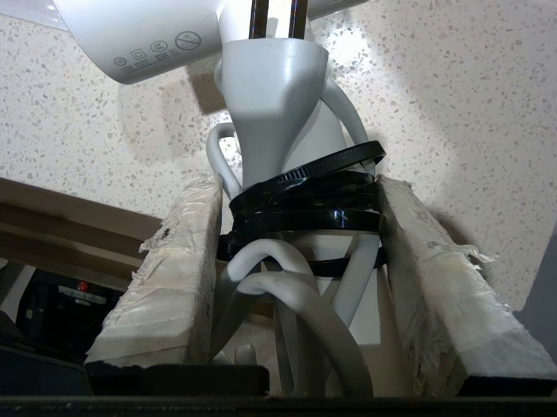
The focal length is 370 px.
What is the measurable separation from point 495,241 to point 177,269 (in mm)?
311

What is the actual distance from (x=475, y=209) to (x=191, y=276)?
296 mm

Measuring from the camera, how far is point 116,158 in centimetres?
30.9

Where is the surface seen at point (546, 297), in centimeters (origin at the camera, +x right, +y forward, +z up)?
(68.0, 96.2, -22.8)

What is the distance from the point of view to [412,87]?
0.303 meters

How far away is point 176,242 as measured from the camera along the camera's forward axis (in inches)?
3.87

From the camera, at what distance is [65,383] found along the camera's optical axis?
14.86 inches

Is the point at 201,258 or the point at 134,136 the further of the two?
the point at 134,136

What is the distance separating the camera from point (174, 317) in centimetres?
7.5

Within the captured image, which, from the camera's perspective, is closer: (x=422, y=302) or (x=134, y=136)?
(x=422, y=302)

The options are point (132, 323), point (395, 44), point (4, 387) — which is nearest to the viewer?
point (132, 323)

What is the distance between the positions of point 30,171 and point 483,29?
0.391 meters

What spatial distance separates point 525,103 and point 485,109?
0.109 ft

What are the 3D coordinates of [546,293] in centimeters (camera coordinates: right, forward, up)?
(67.9, 96.1, -21.6)

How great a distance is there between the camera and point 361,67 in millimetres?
301

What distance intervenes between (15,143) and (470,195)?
0.384 m

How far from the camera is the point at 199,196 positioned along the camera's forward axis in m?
0.118

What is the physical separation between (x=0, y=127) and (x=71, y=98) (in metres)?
0.066

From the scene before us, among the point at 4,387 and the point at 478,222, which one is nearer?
the point at 478,222

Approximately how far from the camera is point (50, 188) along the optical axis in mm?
312

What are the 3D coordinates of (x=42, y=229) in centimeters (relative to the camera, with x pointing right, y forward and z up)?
(-56.3, 87.0, -4.9)

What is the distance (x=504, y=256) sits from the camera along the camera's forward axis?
32.3cm

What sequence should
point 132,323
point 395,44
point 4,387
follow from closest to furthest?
point 132,323 → point 395,44 → point 4,387
